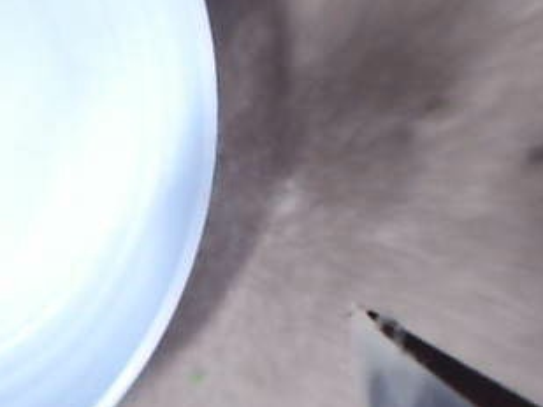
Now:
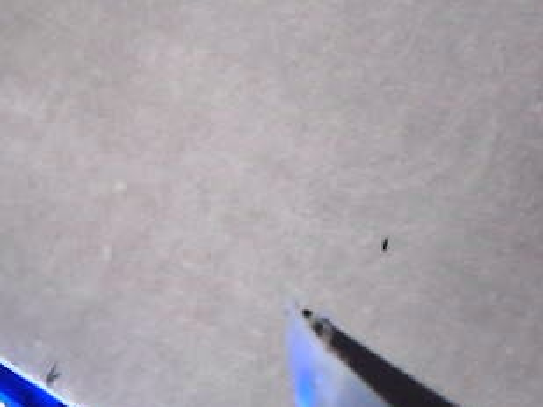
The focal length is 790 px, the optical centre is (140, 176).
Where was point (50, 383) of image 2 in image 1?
out of view
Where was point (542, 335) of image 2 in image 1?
out of view
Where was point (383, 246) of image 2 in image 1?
out of view
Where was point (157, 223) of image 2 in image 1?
out of view
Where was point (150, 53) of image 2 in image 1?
out of view
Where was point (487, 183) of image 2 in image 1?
out of view
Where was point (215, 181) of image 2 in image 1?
out of view
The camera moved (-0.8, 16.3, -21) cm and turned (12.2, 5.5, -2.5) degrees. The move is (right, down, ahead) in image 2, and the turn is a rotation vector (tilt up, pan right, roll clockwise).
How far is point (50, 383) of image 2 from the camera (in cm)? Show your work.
Match in image 1: out of view, so can't triangulate
Depth ≈ 36.9 cm
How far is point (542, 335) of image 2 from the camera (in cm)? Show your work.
Match in image 1: out of view, so can't triangulate
Depth ≈ 32.8 cm
